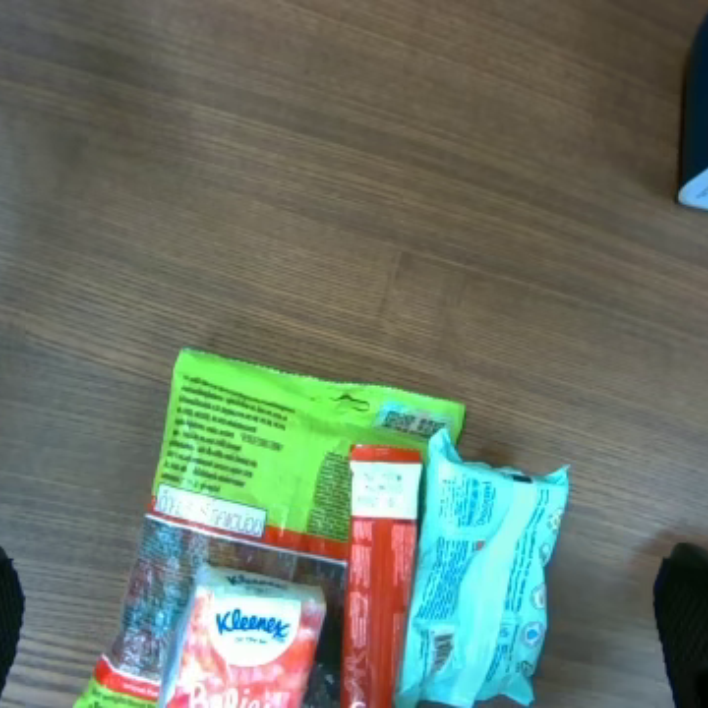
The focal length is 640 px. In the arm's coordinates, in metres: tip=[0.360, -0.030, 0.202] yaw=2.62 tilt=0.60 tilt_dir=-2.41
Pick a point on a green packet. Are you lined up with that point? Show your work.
Green packet: at (264, 423)
Where the gripper would land if lowered straight down: (245, 478)
Gap right in the picture ≈ 0.008 m
Gap up in the picture ≈ 0.024 m
Picture right, in the arm's axes = (cos(yaw), sin(yaw)) = (cos(2.62), sin(2.62)) = (-0.867, 0.498)
Picture up, in the arm's axes = (-sin(yaw), cos(yaw)) = (-0.498, -0.867)
Move = gap right × picture right + gap up × picture up = 0.008 × (-0.867, 0.498) + 0.024 × (-0.498, -0.867) = (-0.019, -0.017) m
Target = tip + move = (0.360, -0.030) + (-0.019, -0.017) = (0.341, -0.047) m
Length of the move = √((-0.019)² + (-0.017)²) = 0.025 m
Lined up (within 0.02 m)? 0.025 ≥ 0.02, so no
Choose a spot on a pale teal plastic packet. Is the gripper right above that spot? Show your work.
Pale teal plastic packet: at (490, 518)
Where the gripper would land if lowered straight down: (245, 478)
Gap right in the picture ≈ 0.110 m
Gap up in the picture ≈ -0.017 m
Picture right, in the arm's axes = (cos(yaw), sin(yaw)) = (cos(2.62), sin(2.62)) = (-0.867, 0.498)
Picture up, in the arm's axes = (-sin(yaw), cos(yaw)) = (-0.498, -0.867)
Move = gap right × picture right + gap up × picture up = 0.110 × (-0.867, 0.498) + (-0.017) × (-0.498, -0.867) = (-0.087, 0.070) m
Target = tip + move = (0.360, -0.030) + (-0.087, 0.070) = (0.273, 0.040) m
Length of the move = √((-0.087)² + 0.070²) = 0.112 m
Lined up (within 0.02 m)? 0.112 ≥ 0.02, so no
